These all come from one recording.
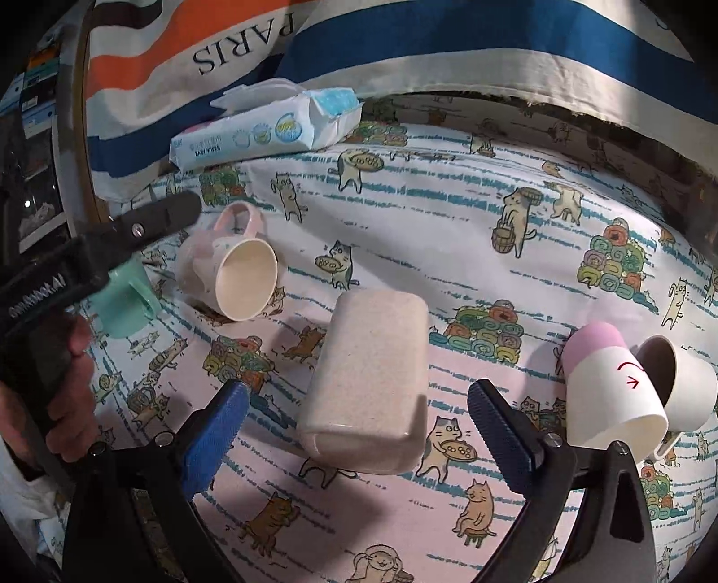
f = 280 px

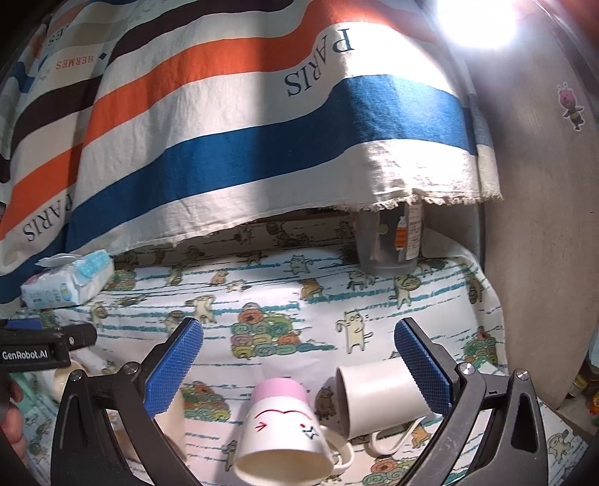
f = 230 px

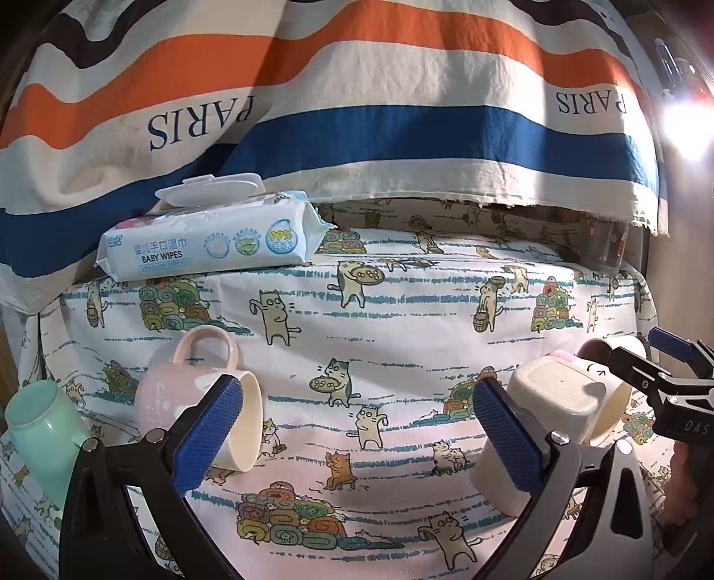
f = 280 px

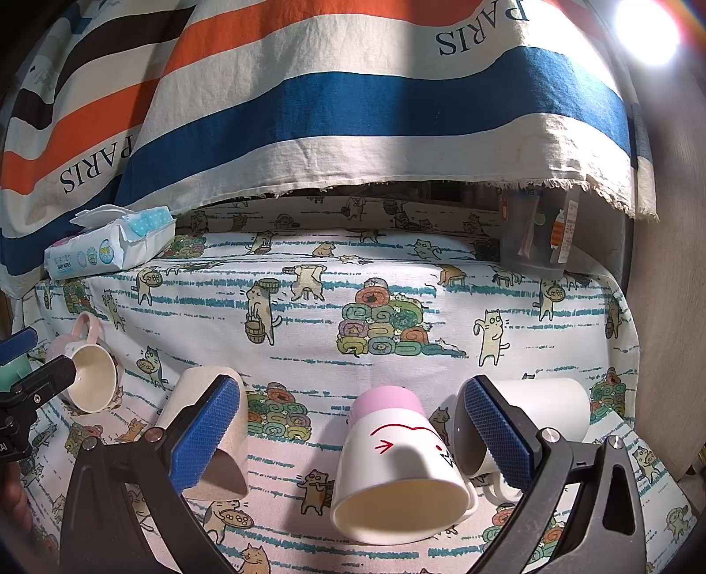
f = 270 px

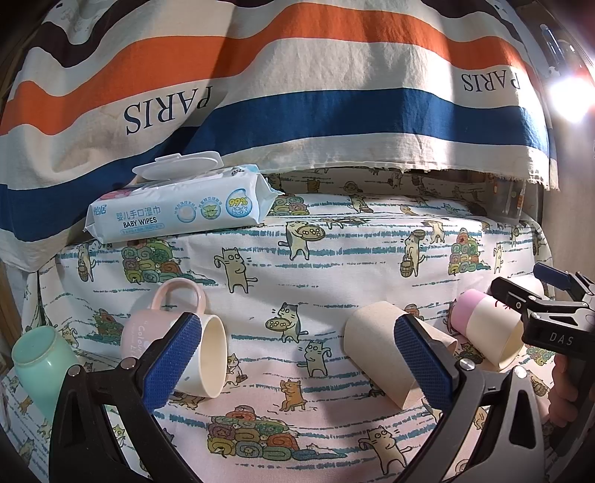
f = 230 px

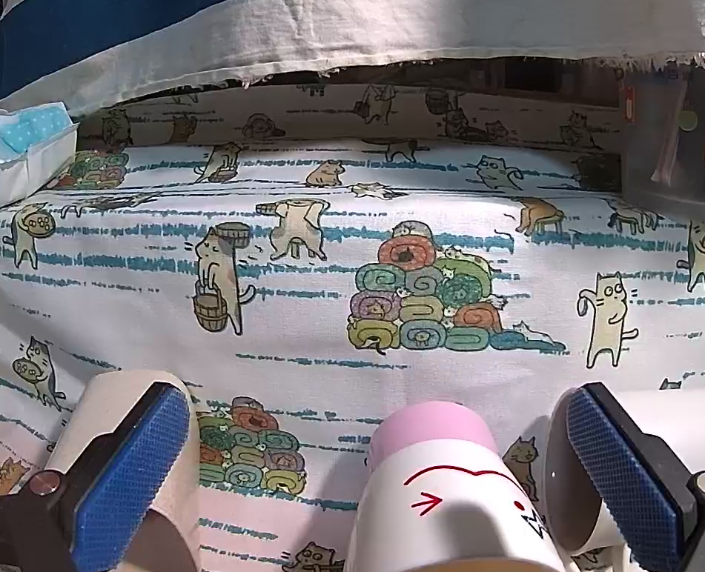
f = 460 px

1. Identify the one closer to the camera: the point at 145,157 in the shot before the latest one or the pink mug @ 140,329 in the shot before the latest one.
pink mug @ 140,329 in the shot before the latest one
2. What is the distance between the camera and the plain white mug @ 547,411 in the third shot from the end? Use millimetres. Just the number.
155
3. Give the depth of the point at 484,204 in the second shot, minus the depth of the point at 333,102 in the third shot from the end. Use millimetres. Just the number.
46
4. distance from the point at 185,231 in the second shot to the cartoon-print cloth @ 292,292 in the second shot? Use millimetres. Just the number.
139
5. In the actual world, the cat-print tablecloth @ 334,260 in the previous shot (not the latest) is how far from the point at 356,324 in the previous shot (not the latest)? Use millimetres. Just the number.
71
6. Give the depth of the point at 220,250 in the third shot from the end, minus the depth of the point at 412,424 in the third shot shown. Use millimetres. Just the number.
39
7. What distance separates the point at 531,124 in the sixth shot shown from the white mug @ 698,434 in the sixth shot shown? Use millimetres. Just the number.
267
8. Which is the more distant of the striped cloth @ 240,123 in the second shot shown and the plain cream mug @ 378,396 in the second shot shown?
striped cloth
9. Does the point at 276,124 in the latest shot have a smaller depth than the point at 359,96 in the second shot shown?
no
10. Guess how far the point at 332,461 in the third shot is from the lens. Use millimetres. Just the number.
200
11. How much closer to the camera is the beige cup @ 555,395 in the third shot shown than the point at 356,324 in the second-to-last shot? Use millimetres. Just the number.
100
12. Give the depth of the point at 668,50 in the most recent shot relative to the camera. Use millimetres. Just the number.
139
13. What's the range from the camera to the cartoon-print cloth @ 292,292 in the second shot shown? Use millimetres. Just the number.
235
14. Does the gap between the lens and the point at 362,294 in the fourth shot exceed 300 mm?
no
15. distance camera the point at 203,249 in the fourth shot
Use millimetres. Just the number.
292
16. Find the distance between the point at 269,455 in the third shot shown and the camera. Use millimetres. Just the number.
199
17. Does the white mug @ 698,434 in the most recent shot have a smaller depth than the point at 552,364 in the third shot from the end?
yes
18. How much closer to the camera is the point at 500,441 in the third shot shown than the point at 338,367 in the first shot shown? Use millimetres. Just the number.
60
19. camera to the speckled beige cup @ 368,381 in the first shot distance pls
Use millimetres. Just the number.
133
